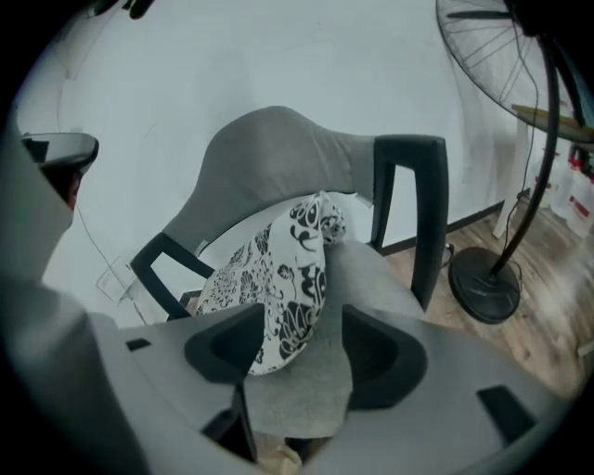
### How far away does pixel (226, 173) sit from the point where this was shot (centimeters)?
34.3 centimetres.

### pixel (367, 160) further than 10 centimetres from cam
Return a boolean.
True

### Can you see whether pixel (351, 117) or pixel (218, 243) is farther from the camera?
Pixel (218, 243).

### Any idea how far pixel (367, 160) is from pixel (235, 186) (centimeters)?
33.4 centimetres.

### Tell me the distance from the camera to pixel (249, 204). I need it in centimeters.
38.7 centimetres.

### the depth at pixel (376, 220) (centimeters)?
25.6 centimetres.

